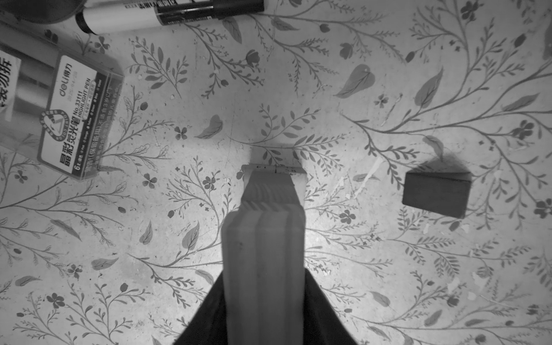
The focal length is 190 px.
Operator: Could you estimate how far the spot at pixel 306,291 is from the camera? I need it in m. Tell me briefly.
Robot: 0.075 metres.
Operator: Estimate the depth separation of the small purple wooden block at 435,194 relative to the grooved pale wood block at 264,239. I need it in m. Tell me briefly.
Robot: 0.098 metres farther.
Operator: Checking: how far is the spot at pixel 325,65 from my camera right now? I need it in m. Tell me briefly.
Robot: 0.163 metres from the camera.
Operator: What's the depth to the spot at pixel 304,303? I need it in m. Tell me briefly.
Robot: Maybe 0.074 metres.
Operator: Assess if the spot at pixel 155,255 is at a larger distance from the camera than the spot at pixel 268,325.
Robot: Yes.
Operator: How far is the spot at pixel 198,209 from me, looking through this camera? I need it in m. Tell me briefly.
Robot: Roughly 0.191 metres from the viewpoint.
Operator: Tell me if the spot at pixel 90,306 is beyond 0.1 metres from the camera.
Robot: Yes.
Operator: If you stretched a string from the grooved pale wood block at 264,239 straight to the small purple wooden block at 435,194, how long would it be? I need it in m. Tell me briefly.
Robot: Around 0.175 metres, point to point.
